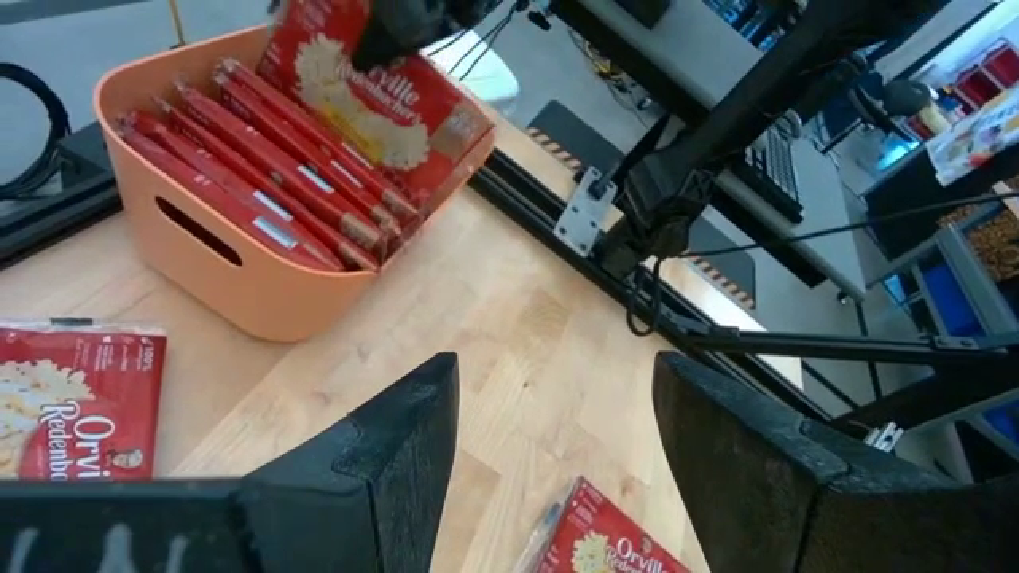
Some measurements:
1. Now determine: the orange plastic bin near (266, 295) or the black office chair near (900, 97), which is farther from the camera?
the black office chair
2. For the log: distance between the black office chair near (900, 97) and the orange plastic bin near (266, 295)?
approx. 571.9 cm
